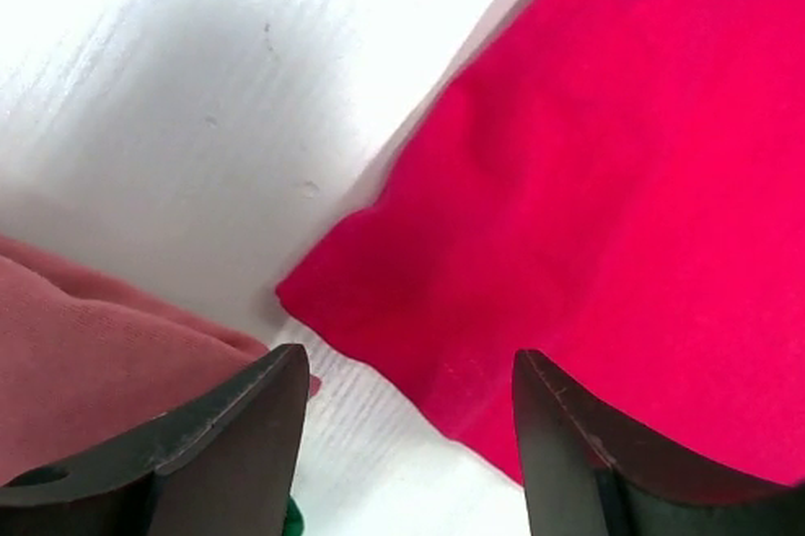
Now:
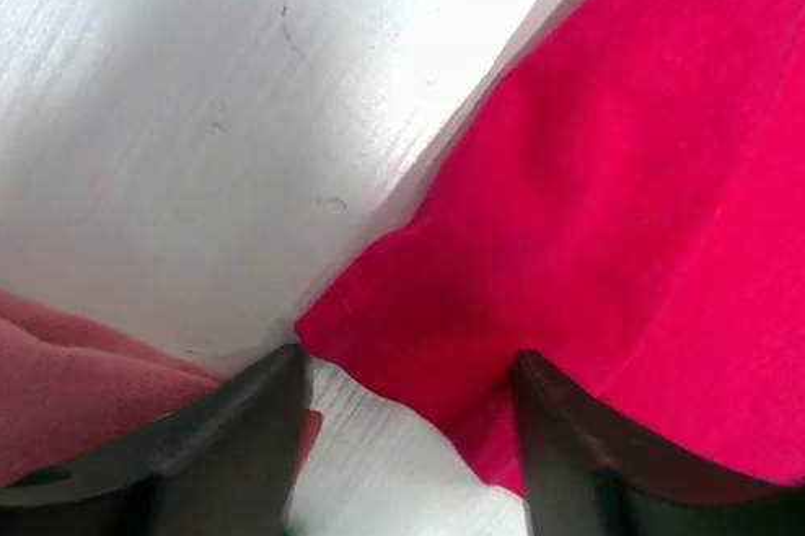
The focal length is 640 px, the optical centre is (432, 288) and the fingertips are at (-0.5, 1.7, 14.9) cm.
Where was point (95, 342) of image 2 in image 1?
[110, 296]
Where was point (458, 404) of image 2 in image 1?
[418, 364]
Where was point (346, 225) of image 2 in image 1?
[319, 205]
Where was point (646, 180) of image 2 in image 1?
[576, 170]
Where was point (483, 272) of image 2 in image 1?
[437, 247]
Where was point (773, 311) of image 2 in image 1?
[702, 292]
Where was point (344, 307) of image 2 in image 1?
[318, 275]
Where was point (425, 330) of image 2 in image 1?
[388, 298]
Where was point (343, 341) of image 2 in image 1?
[317, 306]
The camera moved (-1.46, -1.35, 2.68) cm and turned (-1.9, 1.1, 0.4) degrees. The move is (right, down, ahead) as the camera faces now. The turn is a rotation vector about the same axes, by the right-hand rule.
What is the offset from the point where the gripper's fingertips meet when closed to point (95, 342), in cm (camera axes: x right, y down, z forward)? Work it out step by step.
Same point in image 1: (110, 296)
Lens distortion: small
With the camera's turn undone = (110, 296) rotated by (1.9, -1.1, -0.4) degrees = (94, 277)
Shift in y = 277 - 342 = -65 px
Pixels from centre = 277 - 288 = -11 px
Depth = (focal length * move down - pixels from centre * move ahead) / shift = (640 * (-1.35) - (-11) * 2.68) / (-65) = (-864 - (-29.48)) / (-65) = -834.52 / (-65) = 12.8 cm
Right of the camera = (x - centre x) * depth / focal length = (95 - 432) * 12.8 / 640 = -6.7 cm
Down from the camera = (y - centre y) * depth / focal length = (342 - 288) * 12.8 / 640 = 1.1 cm
Offset = (right, down, depth) - fingertips = (-6.7, 1.1, 12.8) - (-0.5, 1.7, 14.9) = (-6.2, -0.6, -2.1) cm
Between the fingers? no
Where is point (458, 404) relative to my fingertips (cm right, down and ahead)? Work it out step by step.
Same point in image 1: (418, 364)
Lens distortion: small
With the camera's turn undone = (418, 364) rotated by (1.9, -1.1, -0.4) degrees = (406, 343)
Shift in y = 343 - 404 = -61 px
Pixels from centre = 343 - 288 = 55 px
Depth = (focal length * move down - pixels from centre * move ahead) / shift = (640 * (-1.35) - 55 * 2.68) / (-61) = (-864 - 147.4) / (-61) = -1011.4 / (-61) = 16.6 cm
Right of the camera = (x - centre x) * depth / focal length = (458 - 432) * 16.6 / 640 = 0.7 cm
Down from the camera = (y - centre y) * depth / focal length = (404 - 288) * 16.6 / 640 = 3.0 cm
Offset = (right, down, depth) - fingertips = (0.7, 3.0, 16.6) - (-0.5, 1.7, 14.9) = (1.2, 1.3, 1.7) cm
Between the fingers? no
